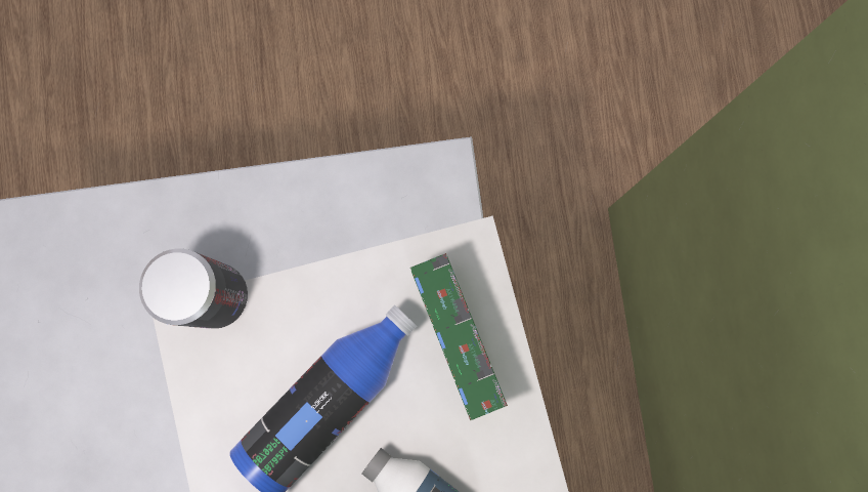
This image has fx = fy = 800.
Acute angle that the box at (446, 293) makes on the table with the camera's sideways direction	68°
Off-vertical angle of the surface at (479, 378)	90°
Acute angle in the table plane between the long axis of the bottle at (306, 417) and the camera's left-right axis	46°
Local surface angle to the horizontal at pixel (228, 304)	90°
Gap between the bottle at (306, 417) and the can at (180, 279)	89 millimetres
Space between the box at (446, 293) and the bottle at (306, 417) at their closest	14 millimetres
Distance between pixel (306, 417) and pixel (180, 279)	167 millimetres
